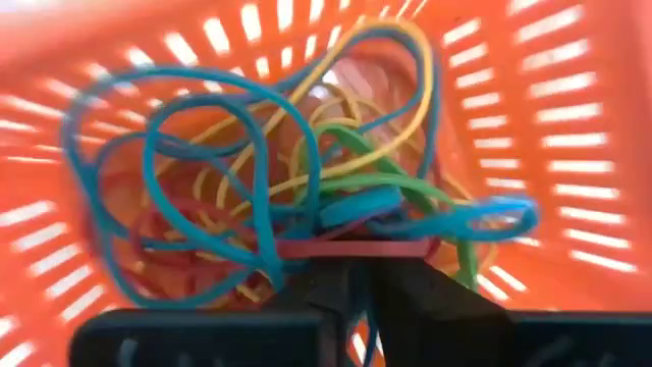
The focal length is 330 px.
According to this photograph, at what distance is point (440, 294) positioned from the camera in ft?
0.212

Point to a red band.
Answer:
[350, 248]

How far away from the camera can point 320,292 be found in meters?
0.065

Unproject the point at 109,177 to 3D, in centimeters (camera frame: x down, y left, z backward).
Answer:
(-0.3, 6.5, -9.7)

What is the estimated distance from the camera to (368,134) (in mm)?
105

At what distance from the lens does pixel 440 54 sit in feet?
0.354

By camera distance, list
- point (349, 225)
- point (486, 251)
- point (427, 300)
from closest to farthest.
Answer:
point (427, 300), point (349, 225), point (486, 251)

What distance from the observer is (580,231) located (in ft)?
0.305

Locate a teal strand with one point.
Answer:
[369,305]

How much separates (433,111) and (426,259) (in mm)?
48

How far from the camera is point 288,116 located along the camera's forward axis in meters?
0.099

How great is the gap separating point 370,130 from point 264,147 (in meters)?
0.034

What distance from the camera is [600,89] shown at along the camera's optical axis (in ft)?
0.243

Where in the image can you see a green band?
(346,143)

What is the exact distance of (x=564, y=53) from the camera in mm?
78

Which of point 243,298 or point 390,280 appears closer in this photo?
point 390,280

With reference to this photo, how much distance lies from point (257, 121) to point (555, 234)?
9.6 centimetres

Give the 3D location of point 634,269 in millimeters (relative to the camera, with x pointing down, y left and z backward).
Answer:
(21, -78, -83)

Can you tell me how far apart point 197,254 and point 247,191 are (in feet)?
0.082

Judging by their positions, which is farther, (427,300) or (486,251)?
(486,251)
